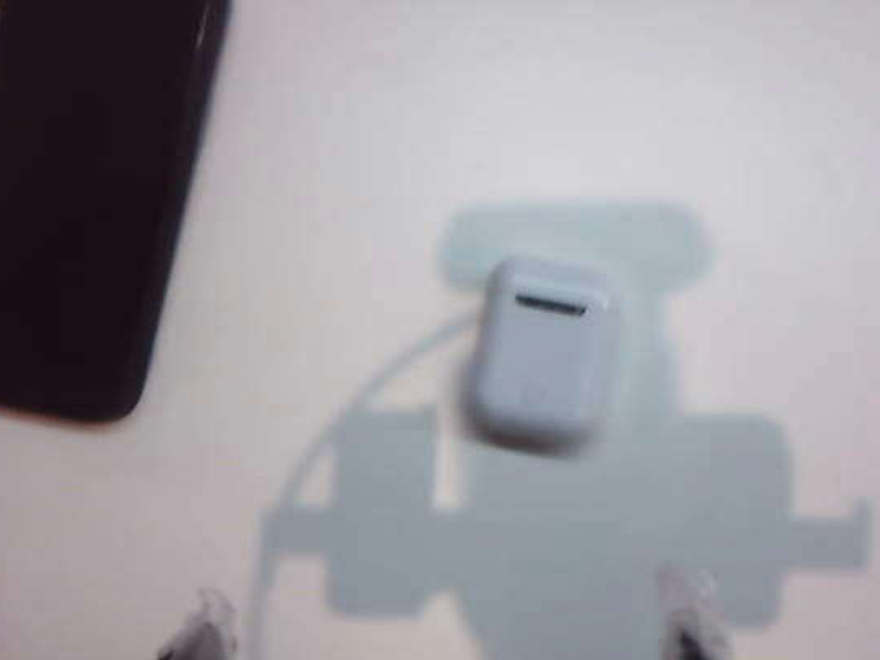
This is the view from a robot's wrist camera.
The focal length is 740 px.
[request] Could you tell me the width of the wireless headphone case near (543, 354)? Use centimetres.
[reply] 4.3 cm
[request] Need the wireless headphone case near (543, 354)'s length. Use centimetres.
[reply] 6.3 cm
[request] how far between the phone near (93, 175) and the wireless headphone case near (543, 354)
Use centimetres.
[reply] 16.7 cm
